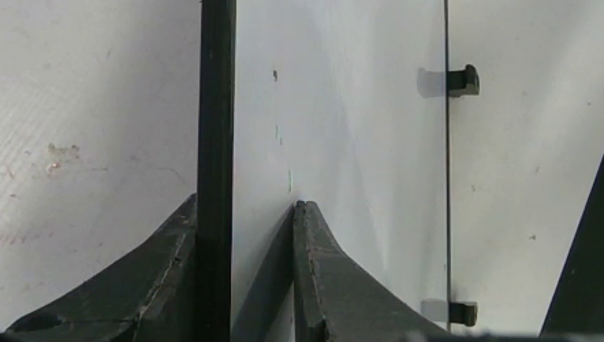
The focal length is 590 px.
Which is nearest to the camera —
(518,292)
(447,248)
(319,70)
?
(319,70)

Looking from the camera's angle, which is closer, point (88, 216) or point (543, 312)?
point (88, 216)

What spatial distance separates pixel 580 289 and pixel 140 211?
1.110ft

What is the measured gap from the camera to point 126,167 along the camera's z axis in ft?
1.03

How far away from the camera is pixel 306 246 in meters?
0.11

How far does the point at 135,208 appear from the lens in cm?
31.6

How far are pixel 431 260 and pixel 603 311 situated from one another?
0.591 ft

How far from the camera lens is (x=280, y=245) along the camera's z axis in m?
0.14

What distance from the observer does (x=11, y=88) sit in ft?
0.95

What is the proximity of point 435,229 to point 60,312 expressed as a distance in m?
0.33

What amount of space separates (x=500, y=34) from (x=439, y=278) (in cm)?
18.5

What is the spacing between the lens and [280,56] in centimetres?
14.5

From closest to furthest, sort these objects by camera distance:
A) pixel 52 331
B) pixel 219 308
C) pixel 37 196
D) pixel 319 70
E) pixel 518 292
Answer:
pixel 52 331 → pixel 219 308 → pixel 319 70 → pixel 37 196 → pixel 518 292

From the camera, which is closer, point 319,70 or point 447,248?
point 319,70

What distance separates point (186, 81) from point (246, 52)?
8.48 inches

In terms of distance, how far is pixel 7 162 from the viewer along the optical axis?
0.29m

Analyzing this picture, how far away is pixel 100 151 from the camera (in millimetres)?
308

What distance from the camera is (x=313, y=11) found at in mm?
173

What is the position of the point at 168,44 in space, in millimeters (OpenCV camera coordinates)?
(-75, -71, 327)

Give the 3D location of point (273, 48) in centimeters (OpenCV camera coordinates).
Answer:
(-0.7, -2.9, 14.1)

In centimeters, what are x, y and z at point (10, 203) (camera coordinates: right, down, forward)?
(-14.6, 1.6, 28.8)

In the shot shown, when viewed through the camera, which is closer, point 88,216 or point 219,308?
point 219,308

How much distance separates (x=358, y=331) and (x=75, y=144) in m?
0.26
